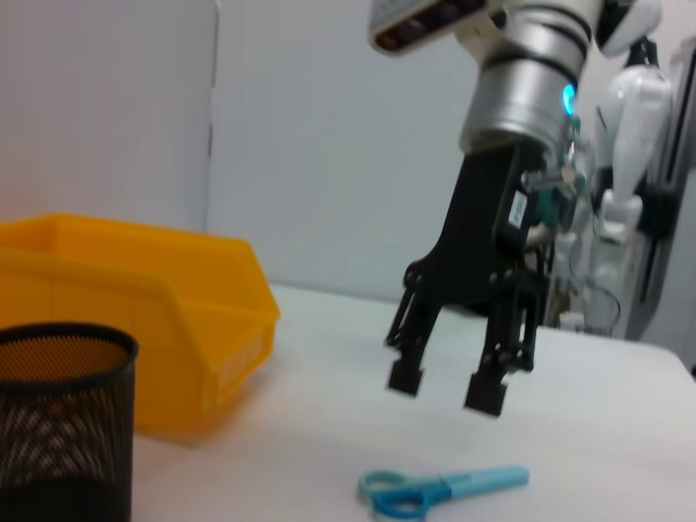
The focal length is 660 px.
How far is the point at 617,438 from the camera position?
530 mm

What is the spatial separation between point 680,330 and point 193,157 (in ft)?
5.266

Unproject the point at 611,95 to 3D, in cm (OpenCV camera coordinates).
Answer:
(74.1, -46.2, 182.8)

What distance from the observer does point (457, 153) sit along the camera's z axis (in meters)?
0.801

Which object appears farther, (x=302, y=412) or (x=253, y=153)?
(x=253, y=153)

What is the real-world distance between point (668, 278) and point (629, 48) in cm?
67.4

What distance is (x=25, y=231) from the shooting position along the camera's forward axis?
555 mm

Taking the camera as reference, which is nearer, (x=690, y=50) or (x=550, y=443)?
(x=550, y=443)

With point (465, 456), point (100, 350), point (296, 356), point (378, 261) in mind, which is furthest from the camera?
point (378, 261)

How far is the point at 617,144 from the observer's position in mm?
1777

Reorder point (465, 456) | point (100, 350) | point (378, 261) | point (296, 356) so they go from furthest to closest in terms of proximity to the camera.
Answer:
point (378, 261)
point (296, 356)
point (465, 456)
point (100, 350)

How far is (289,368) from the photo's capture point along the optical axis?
60.7 cm

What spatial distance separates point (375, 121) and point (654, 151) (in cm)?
122.4

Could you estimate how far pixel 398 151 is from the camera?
0.818 metres

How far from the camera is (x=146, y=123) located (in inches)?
28.46

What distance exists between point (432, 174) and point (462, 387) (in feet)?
1.014

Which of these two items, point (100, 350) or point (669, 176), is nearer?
point (100, 350)

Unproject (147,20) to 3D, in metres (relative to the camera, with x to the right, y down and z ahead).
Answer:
(-0.200, -0.253, 0.692)

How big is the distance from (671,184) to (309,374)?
1.599 metres

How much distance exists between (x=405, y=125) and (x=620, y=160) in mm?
1160

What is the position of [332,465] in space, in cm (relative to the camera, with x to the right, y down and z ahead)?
(-0.6, 13.7, 45.0)

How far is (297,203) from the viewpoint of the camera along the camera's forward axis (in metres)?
0.867

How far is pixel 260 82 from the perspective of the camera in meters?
0.845
